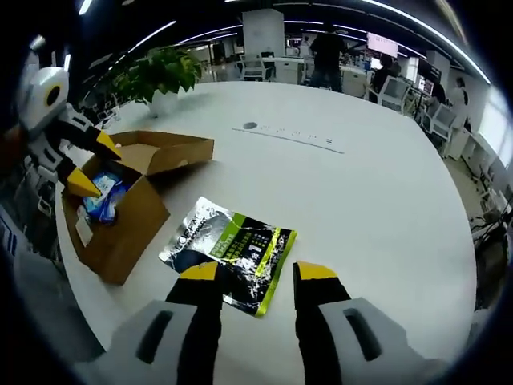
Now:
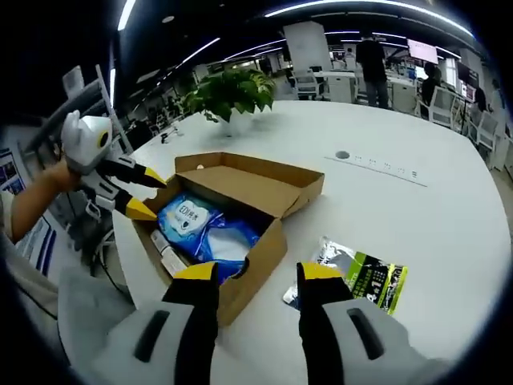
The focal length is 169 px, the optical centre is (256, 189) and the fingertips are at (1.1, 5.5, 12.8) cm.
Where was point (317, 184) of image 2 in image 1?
[194, 146]
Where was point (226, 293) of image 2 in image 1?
[94, 244]
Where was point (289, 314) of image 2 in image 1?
[164, 272]
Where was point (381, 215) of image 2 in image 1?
[274, 178]
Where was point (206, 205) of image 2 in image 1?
[114, 177]
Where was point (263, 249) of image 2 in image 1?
[133, 203]
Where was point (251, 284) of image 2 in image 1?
[131, 241]
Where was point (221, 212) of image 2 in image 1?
[120, 180]
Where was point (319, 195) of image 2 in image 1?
[209, 160]
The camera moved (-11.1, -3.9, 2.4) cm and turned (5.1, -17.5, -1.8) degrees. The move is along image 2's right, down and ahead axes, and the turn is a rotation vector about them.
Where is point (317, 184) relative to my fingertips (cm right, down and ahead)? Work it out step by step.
Match in image 1: (194, 146)
Lens distortion: too large to triangulate
Depth ≈ 26.0 cm
Right of the camera ≈ 9.7 cm
Down from the camera ≈ -0.9 cm
From the fingertips = (right, down, depth) - fingertips = (9.7, -0.9, 26.0) - (1.1, 5.5, 12.8) = (8.6, -6.4, 13.2) cm
If I closed now, would that point be between the fingertips? no
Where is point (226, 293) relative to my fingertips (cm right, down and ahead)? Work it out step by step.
Match in image 1: (94, 244)
Lens distortion: too large to triangulate
Depth ≈ 15.4 cm
Right of the camera ≈ -3.3 cm
Down from the camera ≈ 11.1 cm
From the fingertips = (right, down, depth) - fingertips = (-3.3, 11.1, 15.4) - (1.1, 5.5, 12.8) = (-4.4, 5.6, 2.6) cm
If I closed now, would that point be between the fingertips? no
